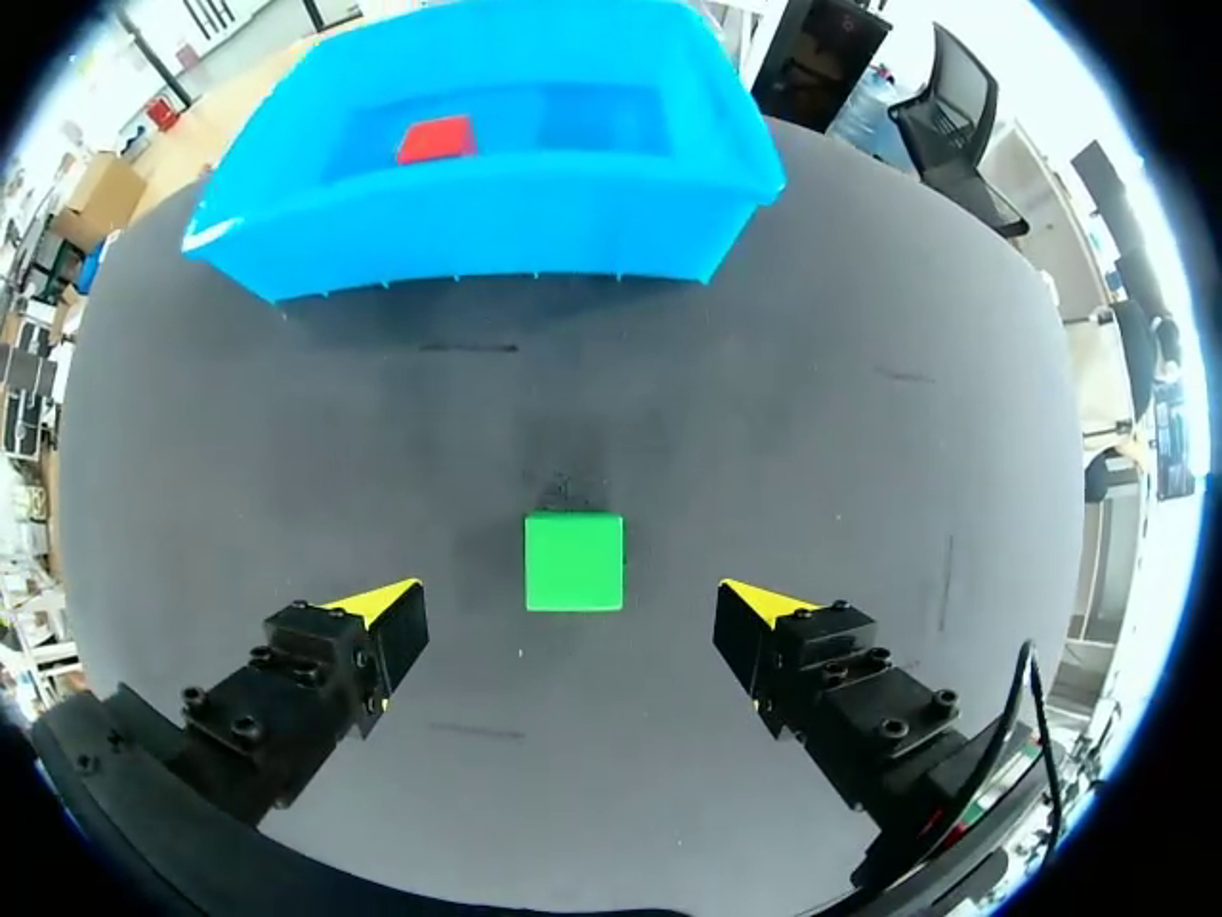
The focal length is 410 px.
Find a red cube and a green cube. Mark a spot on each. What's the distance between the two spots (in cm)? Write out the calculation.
Red cube: pixel (436, 138), depth ~ 13.0 cm
Green cube: pixel (575, 564), depth ~ 11.6 cm
Difference across the image ~ 18.1 cm
Depth difference = 13.0 - 11.6 = 1.4 cm
Distance = sqrt(difference across the image**2 + depth difference**2) = sqrt(18.1**2 + 1.4**2) = 18.2 cm
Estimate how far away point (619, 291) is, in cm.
15.7
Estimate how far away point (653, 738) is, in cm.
13.5
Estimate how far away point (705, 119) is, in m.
0.118
